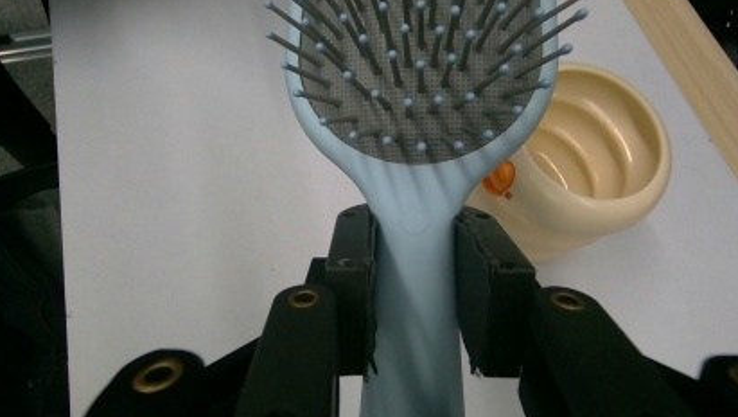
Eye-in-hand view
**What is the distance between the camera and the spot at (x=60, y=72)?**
The distance between the lens and the spot at (x=60, y=72) is 0.31 m.

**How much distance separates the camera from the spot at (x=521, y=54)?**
The z-distance from the camera to the spot at (x=521, y=54) is 0.08 m.

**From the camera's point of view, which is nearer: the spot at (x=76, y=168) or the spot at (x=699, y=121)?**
Comparing the spot at (x=76, y=168) with the spot at (x=699, y=121), the nearer to the camera is the spot at (x=76, y=168).

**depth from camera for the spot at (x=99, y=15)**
Along the camera's viewing axis, the spot at (x=99, y=15) is 0.33 m out.

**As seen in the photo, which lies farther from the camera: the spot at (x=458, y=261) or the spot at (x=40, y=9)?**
Comparing the spot at (x=40, y=9) and the spot at (x=458, y=261), the more distant object is the spot at (x=40, y=9).

